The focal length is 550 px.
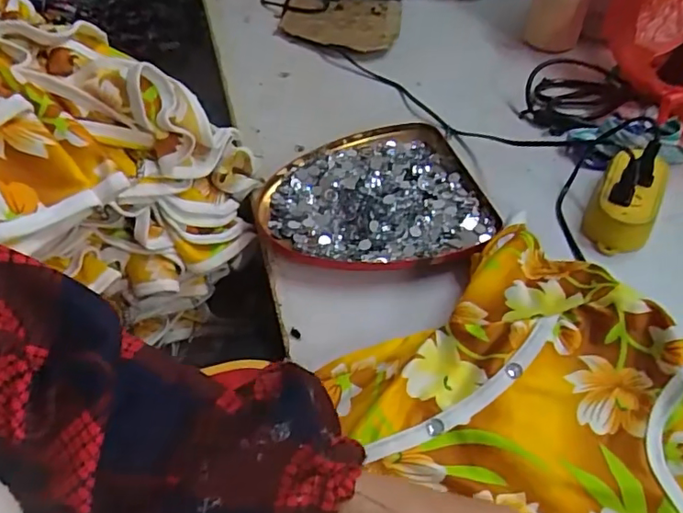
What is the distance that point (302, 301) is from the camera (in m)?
0.476

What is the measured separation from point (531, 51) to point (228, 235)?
0.480m

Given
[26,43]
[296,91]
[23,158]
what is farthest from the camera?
[296,91]

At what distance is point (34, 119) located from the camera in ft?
1.196

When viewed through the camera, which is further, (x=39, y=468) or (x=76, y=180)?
(x=76, y=180)

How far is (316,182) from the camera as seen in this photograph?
55.0 cm

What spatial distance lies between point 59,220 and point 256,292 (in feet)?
0.948

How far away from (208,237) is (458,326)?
242 millimetres

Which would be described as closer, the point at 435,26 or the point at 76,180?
the point at 76,180

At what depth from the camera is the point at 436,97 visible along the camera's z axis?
2.233 feet

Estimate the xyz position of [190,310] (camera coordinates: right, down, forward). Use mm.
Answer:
(-154, 55, 558)

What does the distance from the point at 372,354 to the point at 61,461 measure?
0.219 meters

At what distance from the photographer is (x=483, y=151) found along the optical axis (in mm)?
590

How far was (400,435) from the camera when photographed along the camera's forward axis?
1.178ft

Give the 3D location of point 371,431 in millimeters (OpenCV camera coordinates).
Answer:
(20, 115, 359)

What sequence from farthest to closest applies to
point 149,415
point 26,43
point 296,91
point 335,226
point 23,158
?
point 296,91 > point 335,226 > point 26,43 > point 23,158 > point 149,415

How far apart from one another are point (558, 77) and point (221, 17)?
0.469m

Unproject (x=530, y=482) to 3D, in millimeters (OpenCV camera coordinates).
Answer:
(120, 143, 349)

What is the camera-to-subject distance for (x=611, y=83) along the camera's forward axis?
66.0 cm

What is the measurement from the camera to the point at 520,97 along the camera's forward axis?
0.641 m

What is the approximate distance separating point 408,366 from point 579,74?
475mm

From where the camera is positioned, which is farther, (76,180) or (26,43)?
(26,43)

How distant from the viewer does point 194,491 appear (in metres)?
0.238
